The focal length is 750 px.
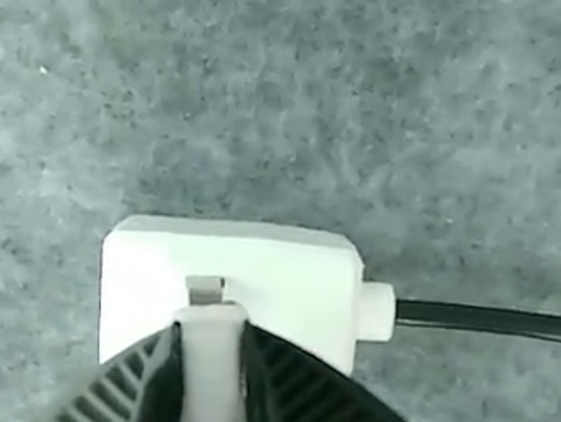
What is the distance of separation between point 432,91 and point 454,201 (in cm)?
2.1

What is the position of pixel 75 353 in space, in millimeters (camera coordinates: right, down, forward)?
(-42, 29, 153)

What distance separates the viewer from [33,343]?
151 mm

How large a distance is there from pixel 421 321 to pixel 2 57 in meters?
0.09

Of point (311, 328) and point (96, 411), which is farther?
point (311, 328)

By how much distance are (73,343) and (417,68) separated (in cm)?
8.7

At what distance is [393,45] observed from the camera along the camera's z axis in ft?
0.40

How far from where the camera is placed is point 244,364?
0.12 meters

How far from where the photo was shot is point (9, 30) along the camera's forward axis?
0.398ft

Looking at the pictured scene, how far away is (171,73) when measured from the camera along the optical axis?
124mm

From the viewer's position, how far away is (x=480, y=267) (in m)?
0.14

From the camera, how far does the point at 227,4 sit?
0.12m

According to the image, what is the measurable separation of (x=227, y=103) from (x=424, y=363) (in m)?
0.06

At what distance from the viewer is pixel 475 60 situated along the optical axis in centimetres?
12.3

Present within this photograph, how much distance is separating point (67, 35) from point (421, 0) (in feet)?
0.19

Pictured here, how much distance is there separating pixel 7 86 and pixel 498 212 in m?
0.09

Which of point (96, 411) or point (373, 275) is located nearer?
point (96, 411)

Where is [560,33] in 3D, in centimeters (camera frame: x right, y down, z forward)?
(4.5, -2.8, 12.0)

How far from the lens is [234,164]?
133mm

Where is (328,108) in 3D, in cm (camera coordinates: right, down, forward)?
(0.8, -1.7, 12.7)
